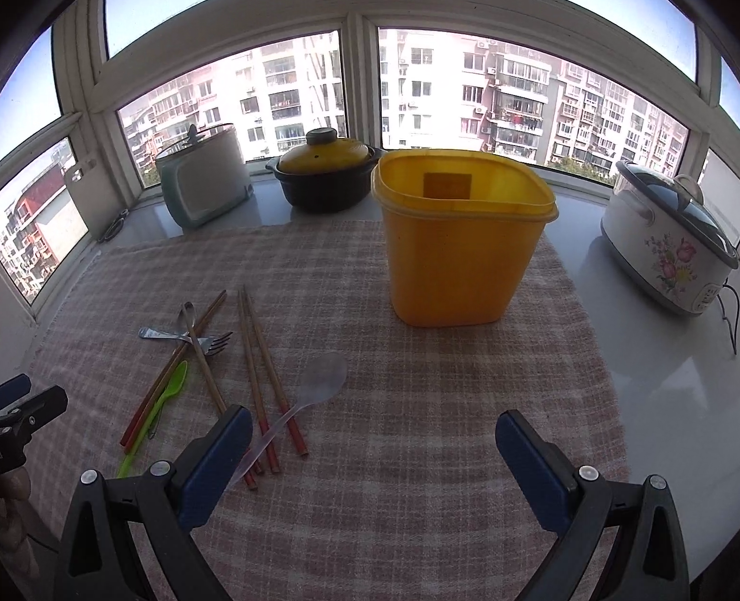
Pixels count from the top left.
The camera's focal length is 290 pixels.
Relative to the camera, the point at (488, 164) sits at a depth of 0.251 meters.
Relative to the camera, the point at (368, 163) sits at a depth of 0.401 meters.
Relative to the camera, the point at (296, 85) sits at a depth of 0.474 meters.
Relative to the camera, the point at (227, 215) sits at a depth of 0.480 meters.
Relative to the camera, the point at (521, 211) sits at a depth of 0.171 meters.
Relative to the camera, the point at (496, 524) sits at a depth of 0.153 meters.
